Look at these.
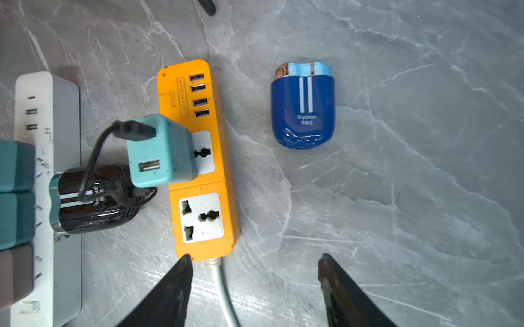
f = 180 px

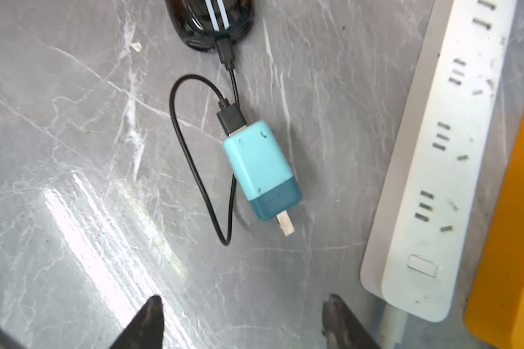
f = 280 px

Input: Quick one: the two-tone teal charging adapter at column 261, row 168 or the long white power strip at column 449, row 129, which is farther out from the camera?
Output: long white power strip
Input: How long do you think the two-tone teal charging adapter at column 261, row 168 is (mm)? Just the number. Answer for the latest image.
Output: 66
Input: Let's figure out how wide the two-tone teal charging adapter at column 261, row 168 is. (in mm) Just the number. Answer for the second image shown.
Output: 27
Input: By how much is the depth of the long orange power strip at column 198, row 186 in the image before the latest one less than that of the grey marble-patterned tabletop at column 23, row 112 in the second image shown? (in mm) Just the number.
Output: 34
